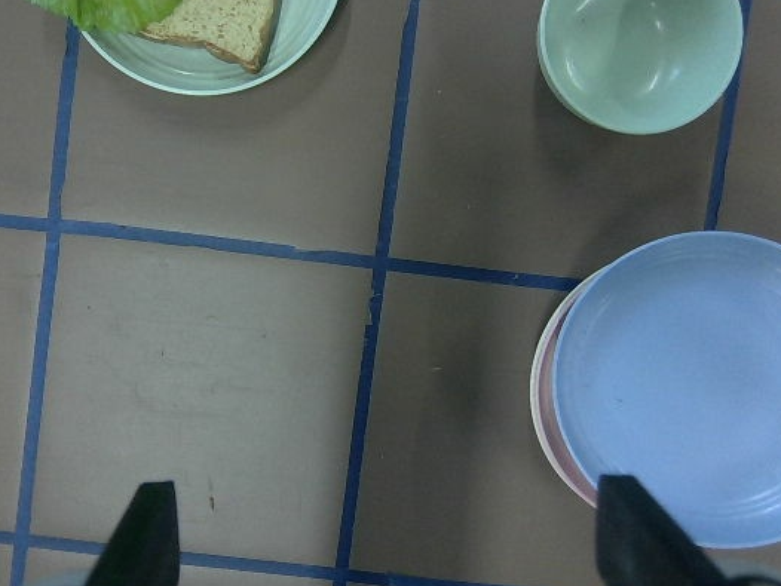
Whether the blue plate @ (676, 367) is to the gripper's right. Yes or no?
yes

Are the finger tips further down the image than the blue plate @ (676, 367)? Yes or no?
yes

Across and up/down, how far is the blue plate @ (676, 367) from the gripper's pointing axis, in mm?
right: 244 mm / down: 72 mm

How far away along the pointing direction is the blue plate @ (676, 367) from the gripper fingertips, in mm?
around 349 mm

